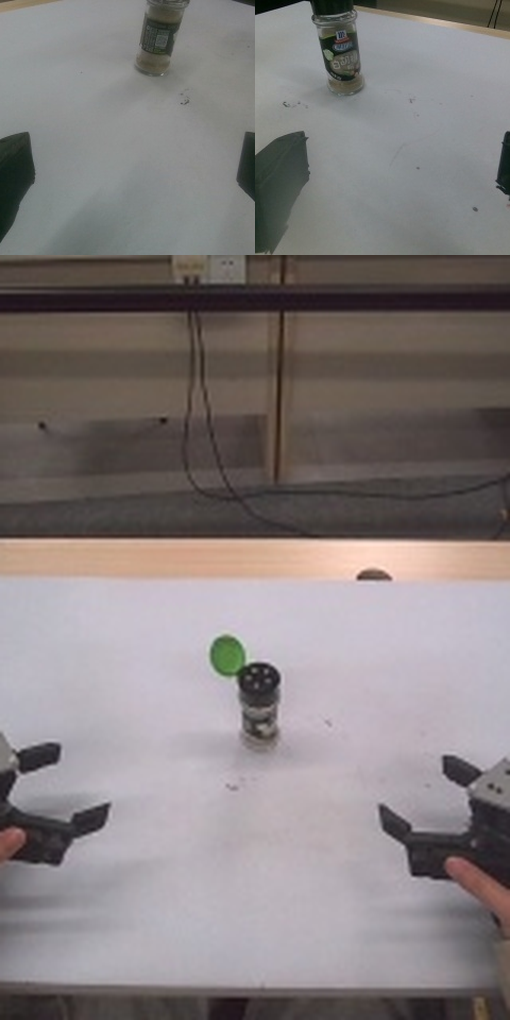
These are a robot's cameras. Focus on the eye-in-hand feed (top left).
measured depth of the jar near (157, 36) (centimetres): 23.0
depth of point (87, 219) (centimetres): 13.8
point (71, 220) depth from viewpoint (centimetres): 13.6
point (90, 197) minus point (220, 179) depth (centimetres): -2.5
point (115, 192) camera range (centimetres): 15.4
